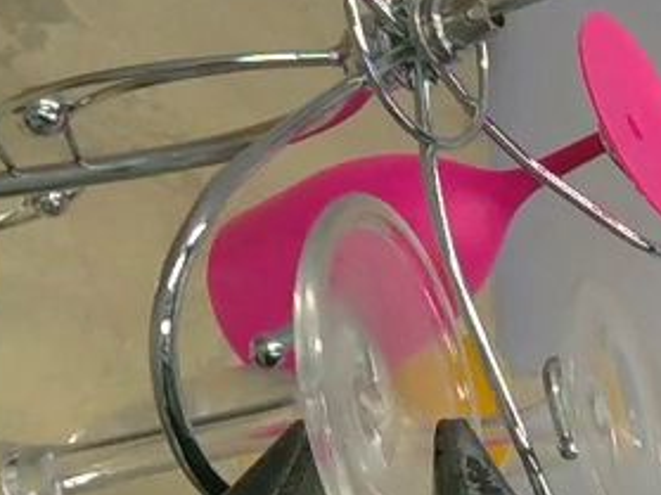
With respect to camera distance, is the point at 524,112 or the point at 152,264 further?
the point at 524,112

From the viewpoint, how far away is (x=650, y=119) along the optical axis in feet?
0.97

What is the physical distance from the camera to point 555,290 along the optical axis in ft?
2.96

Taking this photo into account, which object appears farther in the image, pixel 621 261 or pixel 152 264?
pixel 621 261

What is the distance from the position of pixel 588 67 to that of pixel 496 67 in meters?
0.78

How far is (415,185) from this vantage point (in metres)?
0.33

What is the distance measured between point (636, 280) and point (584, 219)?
0.286 feet

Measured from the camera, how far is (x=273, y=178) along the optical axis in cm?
66.7

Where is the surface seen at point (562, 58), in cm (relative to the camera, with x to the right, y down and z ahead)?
(24.7, -20.1, 96.8)

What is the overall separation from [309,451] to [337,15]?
0.68m

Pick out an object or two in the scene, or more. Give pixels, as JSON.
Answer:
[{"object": "wine glass", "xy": [375, 396]}]

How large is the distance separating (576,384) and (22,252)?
36.4cm

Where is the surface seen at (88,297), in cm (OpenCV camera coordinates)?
(-13.3, 2.8, 52.8)

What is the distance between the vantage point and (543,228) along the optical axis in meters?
0.93

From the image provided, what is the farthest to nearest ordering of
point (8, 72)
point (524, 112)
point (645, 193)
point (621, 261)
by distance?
point (524, 112)
point (621, 261)
point (8, 72)
point (645, 193)

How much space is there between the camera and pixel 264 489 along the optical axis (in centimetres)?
11.0

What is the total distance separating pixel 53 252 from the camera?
20.31 inches

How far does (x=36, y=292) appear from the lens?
1.651 feet
